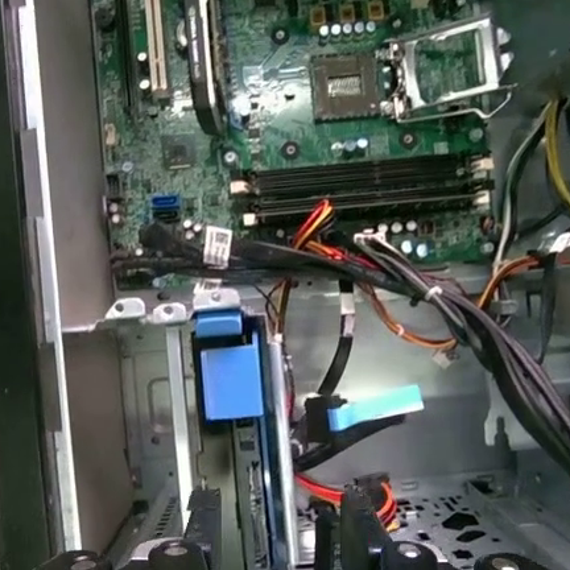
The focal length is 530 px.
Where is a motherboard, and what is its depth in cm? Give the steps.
Position in the image: (358, 62)
Edge pixels: (103, 124), (486, 124)
Span in pixels = 486 - 103 = 383 px
True span ~ 24.2 cm
Distance = focal length * true span / span in pixels = 530 * 24.2 / 383 = 33.5 cm
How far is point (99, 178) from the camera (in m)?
0.329
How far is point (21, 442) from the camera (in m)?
0.179
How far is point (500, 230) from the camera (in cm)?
32.8
